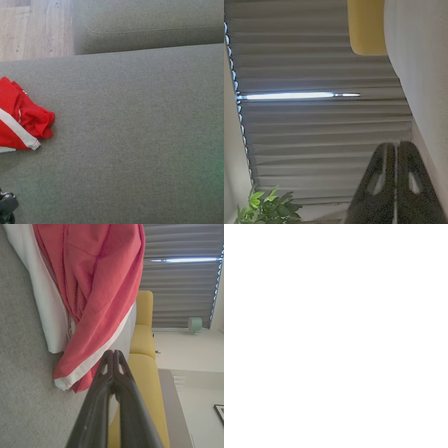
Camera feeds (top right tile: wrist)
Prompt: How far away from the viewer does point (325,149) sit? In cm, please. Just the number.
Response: 405.1

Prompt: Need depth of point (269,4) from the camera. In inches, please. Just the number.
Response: 142.4

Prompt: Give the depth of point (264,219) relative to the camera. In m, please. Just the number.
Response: 3.415

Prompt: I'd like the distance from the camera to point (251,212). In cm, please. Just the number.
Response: 354.7

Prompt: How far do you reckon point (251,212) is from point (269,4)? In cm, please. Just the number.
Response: 215.5

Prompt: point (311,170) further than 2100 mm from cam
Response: Yep.

